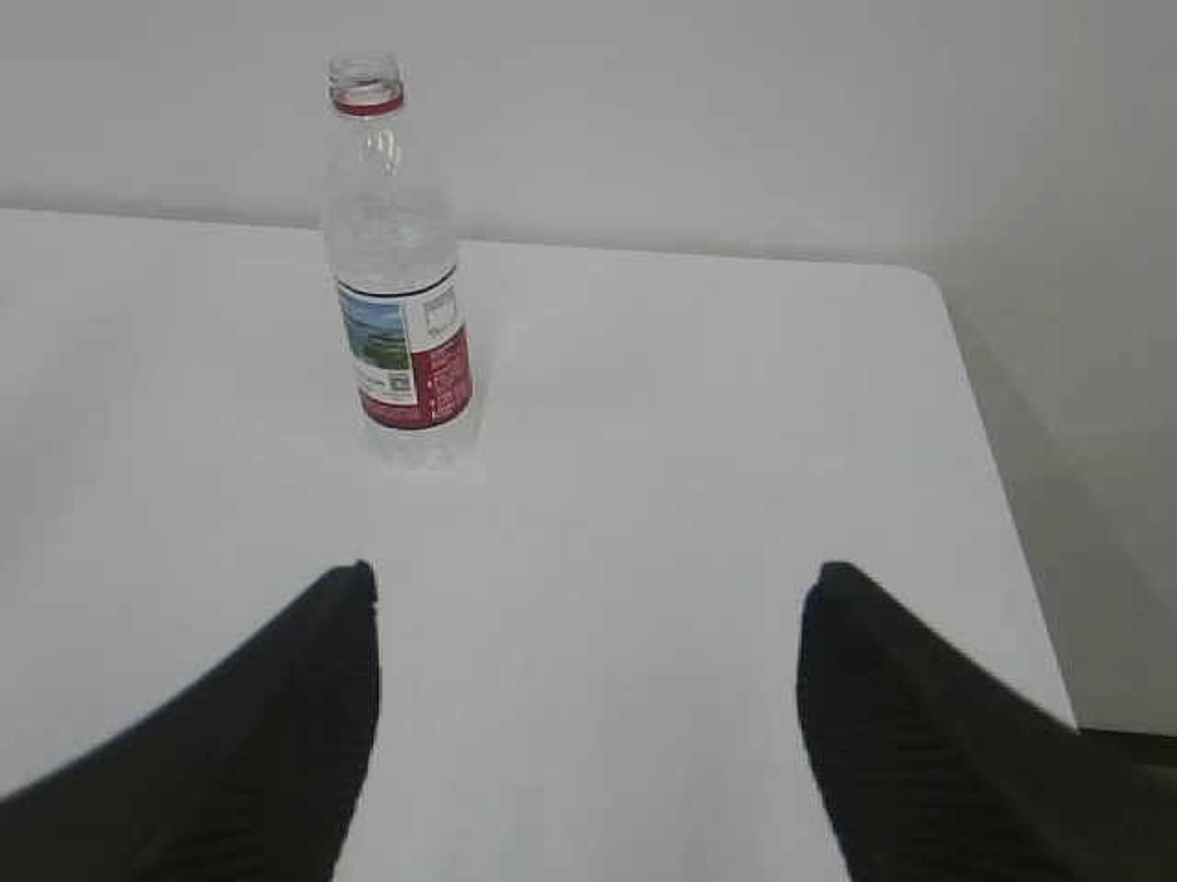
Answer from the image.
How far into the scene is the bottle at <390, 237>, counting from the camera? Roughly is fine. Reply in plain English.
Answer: Around 17 inches.
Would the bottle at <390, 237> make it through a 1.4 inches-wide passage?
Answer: no
